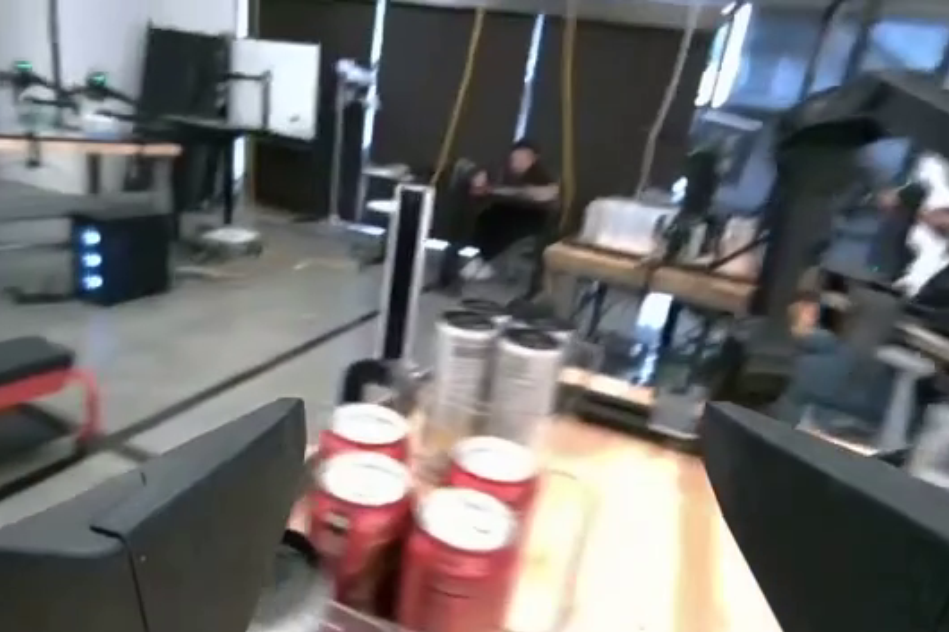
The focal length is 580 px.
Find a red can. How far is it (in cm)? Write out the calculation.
Position in the image: (457, 573)
Endpoints: (403, 558), (513, 574)
Apparent span = √((513 - 403)² + (574 - 558)²) = 111 px
True span ≈ 6.1 cm
Depth = focal length · true span / apparent span = 580 · 6.1 / 111 = 31.9 cm
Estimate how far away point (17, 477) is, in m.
1.705
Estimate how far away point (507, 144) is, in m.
3.570
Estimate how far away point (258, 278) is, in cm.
396.0
